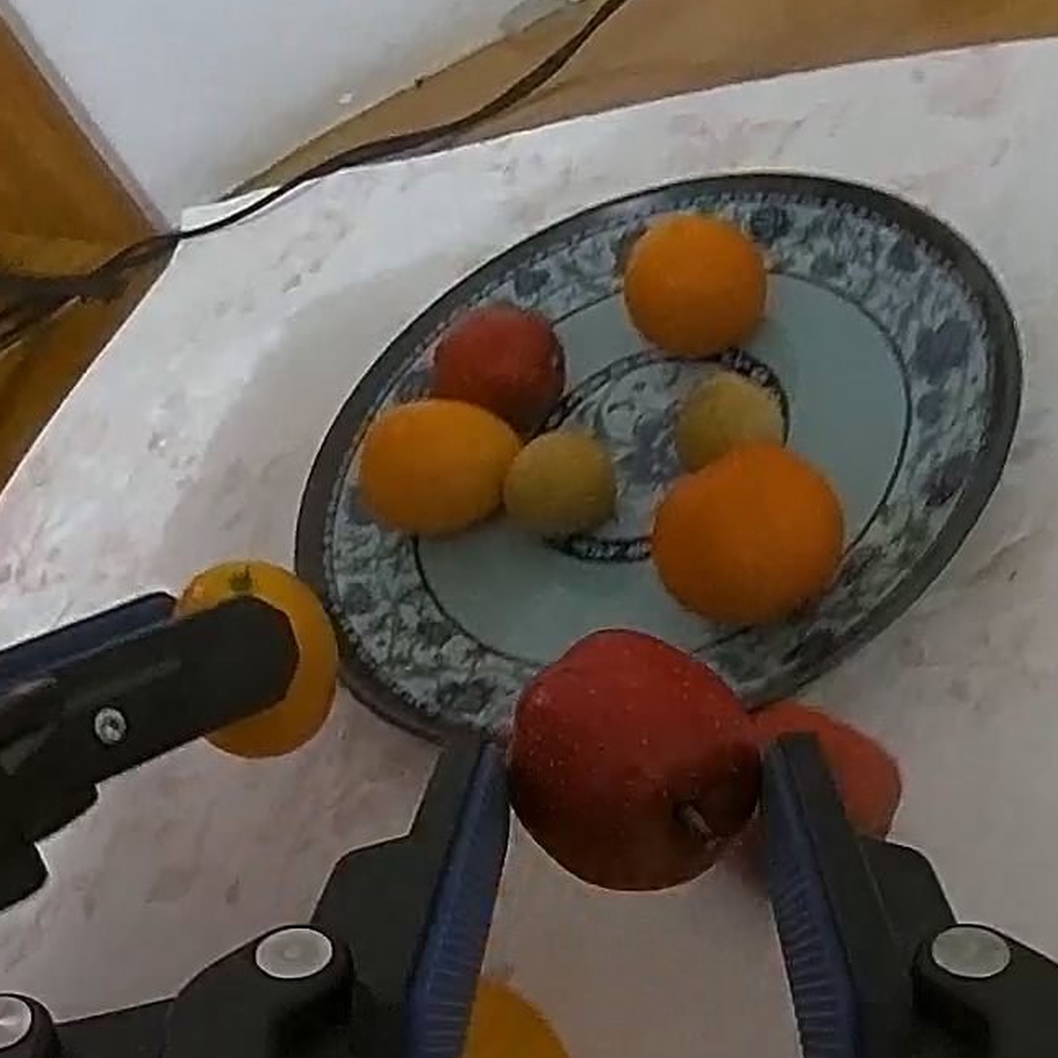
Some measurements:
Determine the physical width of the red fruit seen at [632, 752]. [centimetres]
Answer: 3 centimetres
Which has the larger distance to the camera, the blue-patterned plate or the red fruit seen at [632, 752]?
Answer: The blue-patterned plate
